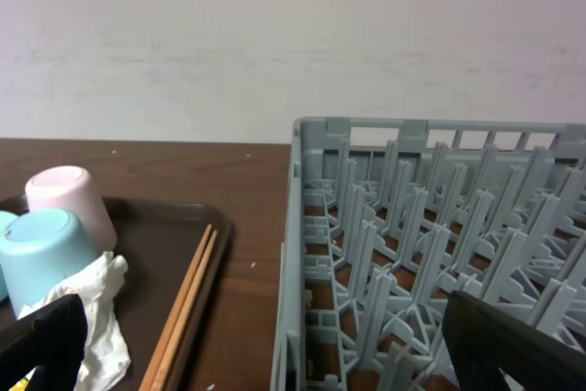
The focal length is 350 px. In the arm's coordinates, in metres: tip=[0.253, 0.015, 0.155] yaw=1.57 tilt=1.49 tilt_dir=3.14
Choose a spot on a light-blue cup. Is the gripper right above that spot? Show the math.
Light-blue cup: at (47, 251)
Spot straight below the gripper: below the picture
Offset right in the picture ≈ -0.154 m
Offset up in the picture ≈ 0.128 m
Picture right, in the arm's axes = (cos(yaw), sin(yaw)) = (cos(1.57), sin(1.57)) = (0.001, 1.000)
Picture up, in the arm's axes = (-sin(yaw), cos(yaw)) = (-1.000, 0.001)
Move = offset right × picture right + offset up × picture up = -0.154 × (0.001, 1.000) + 0.128 × (-1.000, 0.001) = (-0.128, -0.154) m
Target = tip + move = (0.253, 0.015) + (-0.128, -0.154) = (0.125, -0.139) m
Length of the move = √((-0.128)² + (-0.154)²) = 0.200 m
Lined up (within 0.02 m)? 0.200 ≥ 0.02, so no
